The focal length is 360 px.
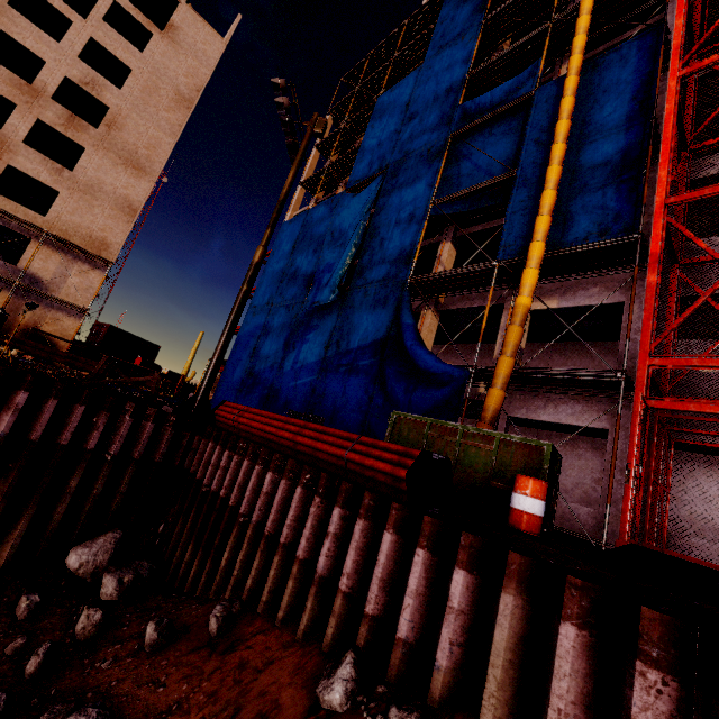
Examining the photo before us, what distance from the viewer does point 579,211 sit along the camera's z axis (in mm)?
11062

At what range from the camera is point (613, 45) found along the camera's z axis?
50.0 feet

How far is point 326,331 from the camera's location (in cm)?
1850

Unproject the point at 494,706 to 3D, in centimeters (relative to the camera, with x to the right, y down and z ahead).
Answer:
(114, 293, 304)

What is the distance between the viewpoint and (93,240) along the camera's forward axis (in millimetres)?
27344

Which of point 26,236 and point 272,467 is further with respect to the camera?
point 26,236

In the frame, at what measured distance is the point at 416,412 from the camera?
1228 centimetres

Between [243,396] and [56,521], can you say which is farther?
[243,396]

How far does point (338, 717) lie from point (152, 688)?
2.94 meters

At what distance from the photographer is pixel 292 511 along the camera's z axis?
227 inches

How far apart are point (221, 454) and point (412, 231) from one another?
12.8 m

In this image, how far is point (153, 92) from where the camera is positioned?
98.0 feet

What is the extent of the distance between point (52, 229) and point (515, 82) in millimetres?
30586

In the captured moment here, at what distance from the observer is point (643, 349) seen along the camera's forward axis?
755cm

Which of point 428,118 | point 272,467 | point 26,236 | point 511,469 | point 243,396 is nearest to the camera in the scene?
point 272,467

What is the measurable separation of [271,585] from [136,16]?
139 feet

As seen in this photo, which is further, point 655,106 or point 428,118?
point 428,118

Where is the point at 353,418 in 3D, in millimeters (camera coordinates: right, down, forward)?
(-252, 2401, 14633)

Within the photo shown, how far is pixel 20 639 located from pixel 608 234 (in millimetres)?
15649

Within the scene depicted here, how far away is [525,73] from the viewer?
50.1 ft

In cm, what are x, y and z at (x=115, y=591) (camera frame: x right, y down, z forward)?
(-476, 452, 701)

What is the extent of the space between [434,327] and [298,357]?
24.7 feet

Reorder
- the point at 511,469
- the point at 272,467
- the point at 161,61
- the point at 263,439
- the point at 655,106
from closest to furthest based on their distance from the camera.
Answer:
the point at 272,467 < the point at 511,469 < the point at 263,439 < the point at 655,106 < the point at 161,61
